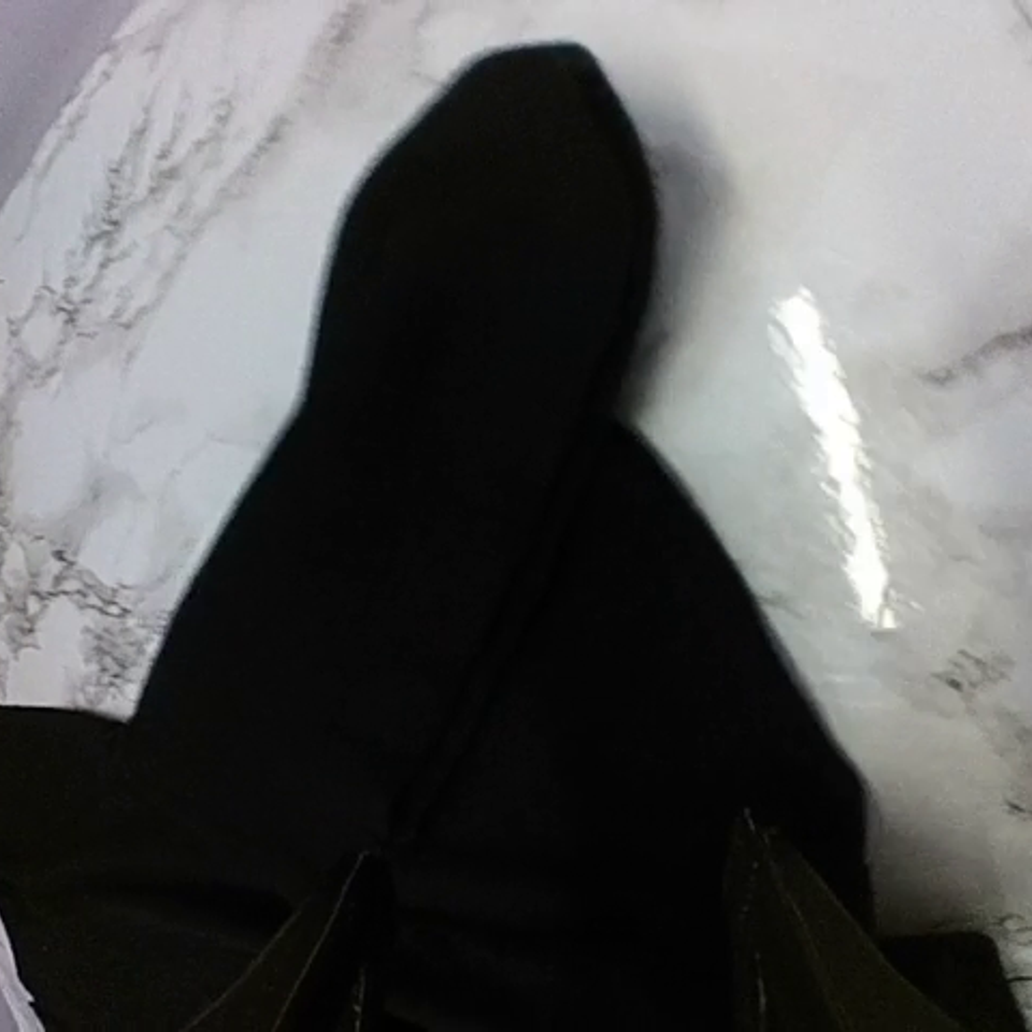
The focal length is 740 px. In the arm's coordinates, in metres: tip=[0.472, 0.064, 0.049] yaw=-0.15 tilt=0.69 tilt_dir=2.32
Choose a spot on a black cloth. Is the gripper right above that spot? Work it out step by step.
Black cloth: pixel (469, 650)
Going straight down, the gripper lands at: (635, 808)
Gap right in the picture ~ -0.033 m
Gap up in the picture ~ 0.024 m
Picture right, in the arm's axes = (cos(yaw), sin(yaw)) = (cos(-0.15), sin(-0.15)) = (0.989, -0.149)
Picture up, in the arm's axes = (-sin(yaw), cos(yaw)) = (0.149, 0.989)
Move = gap right * picture right + gap up * picture up = -0.033 * (0.989, -0.149) + 0.024 * (0.149, 0.989) = (-0.029, 0.029) m
Target = tip + move = (0.472, 0.064) + (-0.029, 0.029) = (0.443, 0.093) m
Distance to move = sqrt((-0.029)**2 + 0.029**2) = 0.041 m
Lined up (within 0.02 m)? 0.041 >= 0.02, so no
